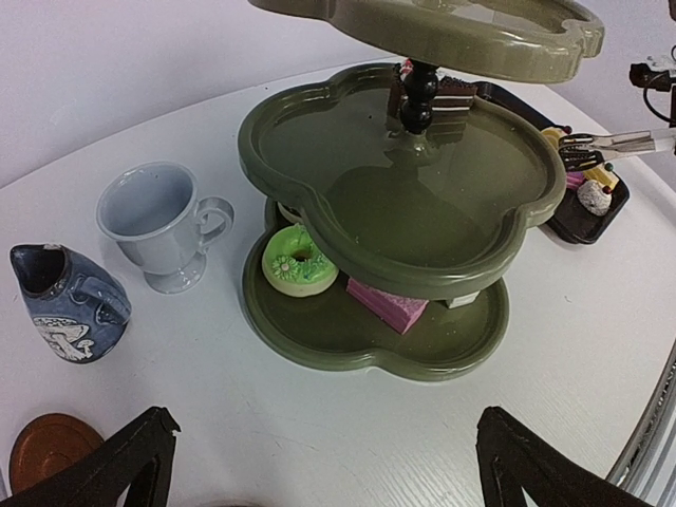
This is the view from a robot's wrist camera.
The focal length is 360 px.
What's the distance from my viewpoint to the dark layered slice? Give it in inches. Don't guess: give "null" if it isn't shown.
10.4 inches.
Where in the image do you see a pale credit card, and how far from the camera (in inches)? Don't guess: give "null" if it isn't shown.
null
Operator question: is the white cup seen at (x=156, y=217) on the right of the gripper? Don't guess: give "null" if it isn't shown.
No.
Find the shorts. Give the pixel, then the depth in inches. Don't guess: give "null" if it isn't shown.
null
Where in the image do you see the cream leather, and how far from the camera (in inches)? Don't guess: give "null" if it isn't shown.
null
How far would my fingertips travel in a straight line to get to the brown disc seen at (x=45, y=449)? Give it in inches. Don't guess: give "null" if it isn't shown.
11.0 inches.
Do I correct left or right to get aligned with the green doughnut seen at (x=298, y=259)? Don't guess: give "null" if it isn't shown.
Left.
